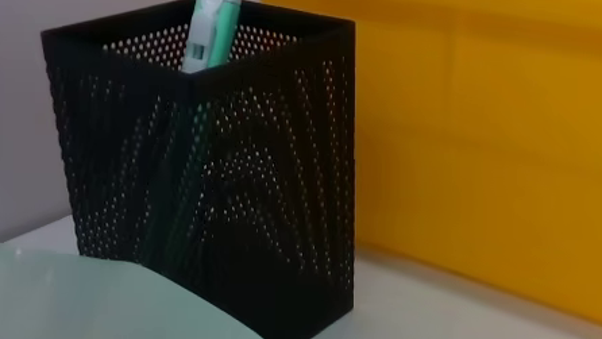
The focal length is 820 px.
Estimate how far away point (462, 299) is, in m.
0.32
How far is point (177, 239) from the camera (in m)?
0.25
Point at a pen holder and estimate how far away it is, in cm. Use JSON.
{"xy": [211, 176], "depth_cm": 23.7}
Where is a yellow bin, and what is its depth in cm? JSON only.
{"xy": [556, 68], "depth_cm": 26.3}
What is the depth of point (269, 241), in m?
0.26
